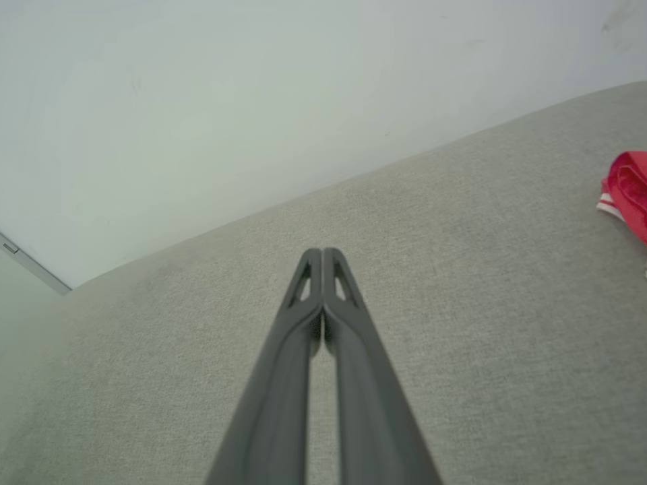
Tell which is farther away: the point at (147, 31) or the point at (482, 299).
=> The point at (147, 31).
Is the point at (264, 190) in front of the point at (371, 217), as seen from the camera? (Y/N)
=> N.
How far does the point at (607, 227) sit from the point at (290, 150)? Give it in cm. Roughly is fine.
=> About 52 centimeters.
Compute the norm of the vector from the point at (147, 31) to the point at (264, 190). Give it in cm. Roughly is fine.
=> About 34 centimeters.
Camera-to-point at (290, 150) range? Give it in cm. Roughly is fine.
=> About 64 centimeters.
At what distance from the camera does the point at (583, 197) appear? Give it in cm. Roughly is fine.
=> About 26 centimeters.
